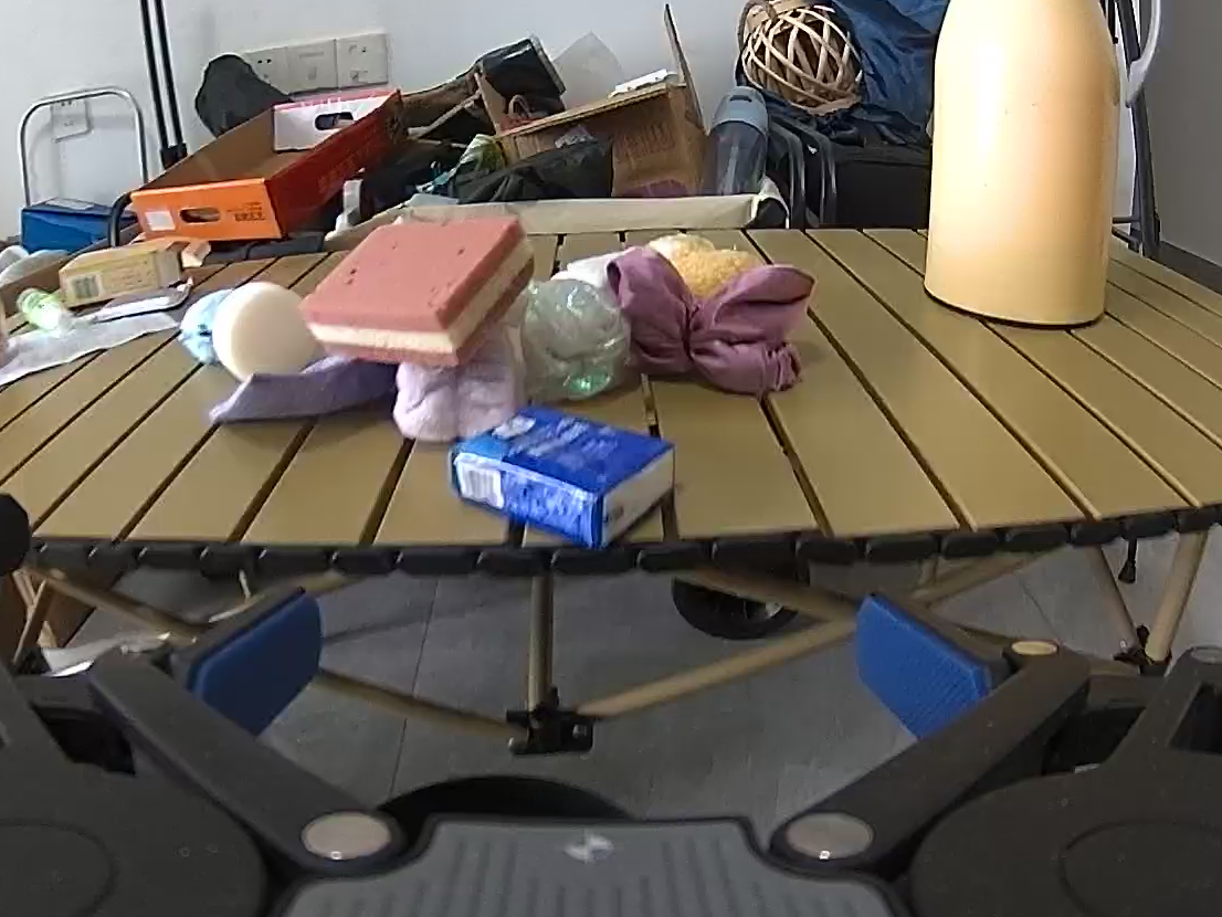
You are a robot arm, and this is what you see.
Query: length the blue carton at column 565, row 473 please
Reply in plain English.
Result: Roughly 87 millimeters at its longest.
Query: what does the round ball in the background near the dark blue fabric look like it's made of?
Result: woven strips of wood or wicker
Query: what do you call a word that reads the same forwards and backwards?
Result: it's called a palindrome, like 'level'.
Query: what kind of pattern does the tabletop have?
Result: long parallel slats with dark gaps
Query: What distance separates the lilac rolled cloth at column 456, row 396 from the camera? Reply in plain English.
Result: Around 374 millimeters.
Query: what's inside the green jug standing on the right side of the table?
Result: the jug on the right is pale yellow, not green, and you can't see what's inside it.
